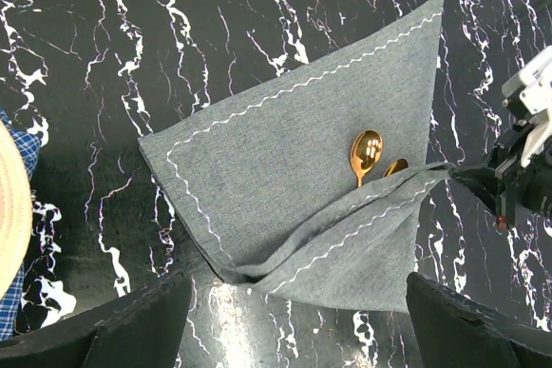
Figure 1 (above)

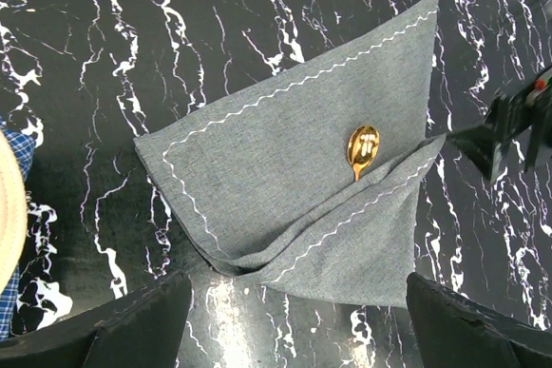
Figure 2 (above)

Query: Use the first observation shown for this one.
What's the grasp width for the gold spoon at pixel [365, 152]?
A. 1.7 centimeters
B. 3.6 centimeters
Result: B.
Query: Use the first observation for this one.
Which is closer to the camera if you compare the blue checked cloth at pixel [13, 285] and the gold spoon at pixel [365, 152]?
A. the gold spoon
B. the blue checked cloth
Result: B.
